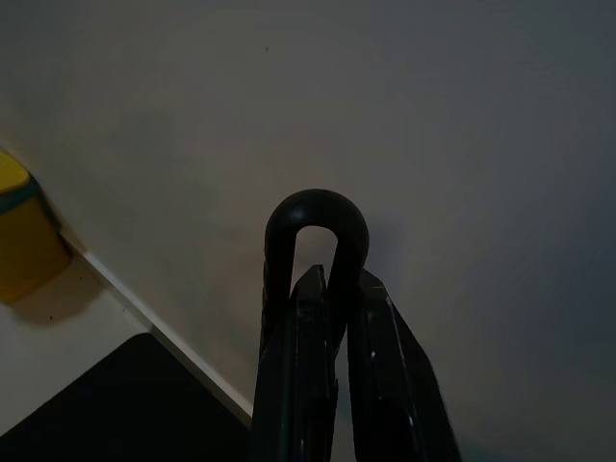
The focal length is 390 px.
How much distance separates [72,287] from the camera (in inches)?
35.40

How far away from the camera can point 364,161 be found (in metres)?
0.222

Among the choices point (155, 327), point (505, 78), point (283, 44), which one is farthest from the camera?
point (155, 327)

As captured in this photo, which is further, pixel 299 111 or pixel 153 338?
pixel 153 338

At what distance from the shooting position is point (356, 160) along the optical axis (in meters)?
0.225

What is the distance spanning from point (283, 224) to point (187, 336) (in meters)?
0.673

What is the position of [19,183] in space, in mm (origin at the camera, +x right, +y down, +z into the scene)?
(-579, -93, 769)

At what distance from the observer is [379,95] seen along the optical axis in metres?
0.195

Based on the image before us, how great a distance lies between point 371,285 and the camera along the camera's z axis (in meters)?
0.092

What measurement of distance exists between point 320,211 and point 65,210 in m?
0.851

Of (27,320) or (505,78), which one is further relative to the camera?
(27,320)

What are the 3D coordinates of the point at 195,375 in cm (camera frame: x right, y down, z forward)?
(-22.3, 27.9, 74.8)

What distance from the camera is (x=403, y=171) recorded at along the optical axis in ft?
0.692

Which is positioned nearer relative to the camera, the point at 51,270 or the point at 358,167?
the point at 358,167

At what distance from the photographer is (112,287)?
85.2 centimetres

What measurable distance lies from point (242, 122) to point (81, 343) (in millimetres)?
775

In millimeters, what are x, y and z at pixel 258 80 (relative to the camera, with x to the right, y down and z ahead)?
(-32, -91, 237)

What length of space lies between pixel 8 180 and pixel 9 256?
0.162 meters

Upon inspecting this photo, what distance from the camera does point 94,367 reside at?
2.575ft

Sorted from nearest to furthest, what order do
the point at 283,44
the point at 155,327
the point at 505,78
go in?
the point at 505,78
the point at 283,44
the point at 155,327

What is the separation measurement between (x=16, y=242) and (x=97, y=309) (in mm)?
213

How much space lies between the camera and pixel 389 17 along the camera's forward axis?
6.71 inches

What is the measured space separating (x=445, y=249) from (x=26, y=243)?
91.2cm
